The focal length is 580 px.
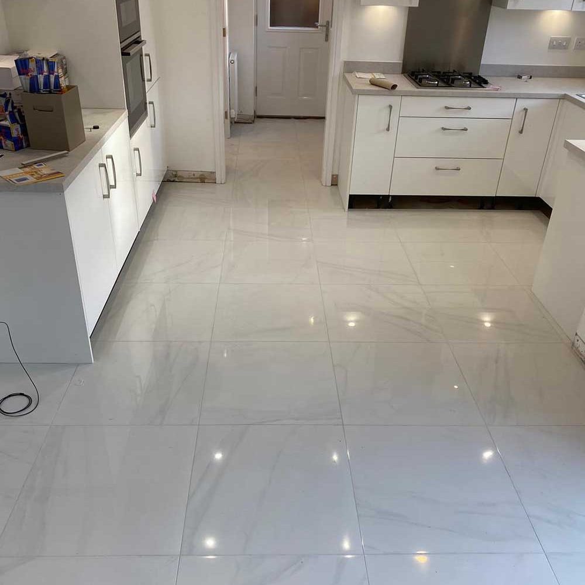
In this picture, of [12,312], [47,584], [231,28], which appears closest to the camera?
[47,584]

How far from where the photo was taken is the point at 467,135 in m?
3.94

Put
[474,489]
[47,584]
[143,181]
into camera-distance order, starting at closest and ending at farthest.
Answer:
[47,584] → [474,489] → [143,181]

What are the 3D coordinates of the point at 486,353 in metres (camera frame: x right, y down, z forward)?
(0.91, 0.29, 2.71)

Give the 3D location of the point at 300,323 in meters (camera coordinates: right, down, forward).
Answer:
(0.04, 0.15, 2.87)

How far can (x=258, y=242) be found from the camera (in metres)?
3.67

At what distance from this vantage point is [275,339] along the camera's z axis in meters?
2.74

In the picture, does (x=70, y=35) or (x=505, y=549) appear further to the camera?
(x=70, y=35)

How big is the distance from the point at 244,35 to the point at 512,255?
3688 mm

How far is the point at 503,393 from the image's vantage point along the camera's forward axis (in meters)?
2.46

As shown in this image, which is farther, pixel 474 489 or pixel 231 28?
pixel 231 28

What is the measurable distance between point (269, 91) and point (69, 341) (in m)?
4.54

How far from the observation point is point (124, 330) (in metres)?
2.78

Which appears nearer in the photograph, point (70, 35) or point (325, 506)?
point (325, 506)

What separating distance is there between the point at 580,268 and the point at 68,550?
8.02 feet

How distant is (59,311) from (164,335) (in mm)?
515

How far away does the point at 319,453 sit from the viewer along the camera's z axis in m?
2.13

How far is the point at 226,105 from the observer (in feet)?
17.8

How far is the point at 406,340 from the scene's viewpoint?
2.77 m

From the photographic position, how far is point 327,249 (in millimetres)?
3623

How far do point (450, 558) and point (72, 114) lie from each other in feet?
7.23

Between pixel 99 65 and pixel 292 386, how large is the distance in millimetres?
1900

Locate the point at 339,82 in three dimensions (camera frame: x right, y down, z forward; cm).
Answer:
(35, -154, 425)
